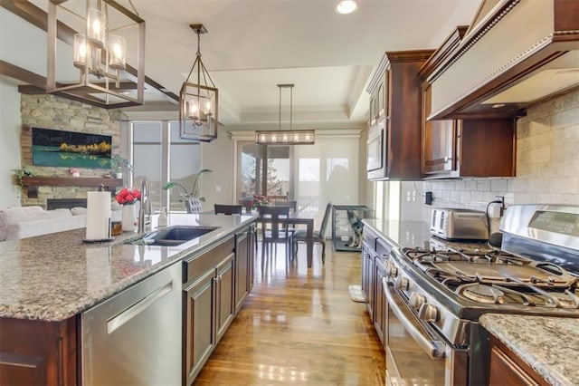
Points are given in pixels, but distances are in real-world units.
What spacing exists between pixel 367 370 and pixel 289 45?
2908mm

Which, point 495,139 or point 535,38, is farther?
point 495,139

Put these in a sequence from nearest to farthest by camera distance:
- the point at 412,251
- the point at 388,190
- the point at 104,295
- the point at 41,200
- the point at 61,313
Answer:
1. the point at 61,313
2. the point at 104,295
3. the point at 412,251
4. the point at 388,190
5. the point at 41,200

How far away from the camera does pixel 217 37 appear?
265 centimetres

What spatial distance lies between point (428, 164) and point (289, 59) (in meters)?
1.88

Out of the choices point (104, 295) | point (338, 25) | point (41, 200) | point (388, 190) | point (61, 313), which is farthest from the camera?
point (41, 200)

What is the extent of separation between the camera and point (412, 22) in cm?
237

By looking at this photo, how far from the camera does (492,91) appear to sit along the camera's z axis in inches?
46.2

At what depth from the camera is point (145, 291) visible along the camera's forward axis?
119cm

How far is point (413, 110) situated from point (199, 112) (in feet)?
6.44

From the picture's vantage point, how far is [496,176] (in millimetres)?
1741

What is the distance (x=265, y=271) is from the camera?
4.11 meters

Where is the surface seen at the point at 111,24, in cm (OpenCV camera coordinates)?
(-157, -149, 248)

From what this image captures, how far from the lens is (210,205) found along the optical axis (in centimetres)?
673

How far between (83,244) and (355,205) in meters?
5.53

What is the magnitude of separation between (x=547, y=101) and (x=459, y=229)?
863 mm

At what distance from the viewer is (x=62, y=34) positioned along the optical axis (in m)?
2.61

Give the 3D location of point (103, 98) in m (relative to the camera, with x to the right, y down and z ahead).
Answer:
(-4.06, -2.06, 6.11)

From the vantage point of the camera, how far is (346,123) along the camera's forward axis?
20.7ft

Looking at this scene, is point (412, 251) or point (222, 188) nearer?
point (412, 251)

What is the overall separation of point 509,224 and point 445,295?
90cm

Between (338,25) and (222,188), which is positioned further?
(222,188)

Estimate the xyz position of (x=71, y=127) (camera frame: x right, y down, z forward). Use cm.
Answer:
(-482, -145, 619)
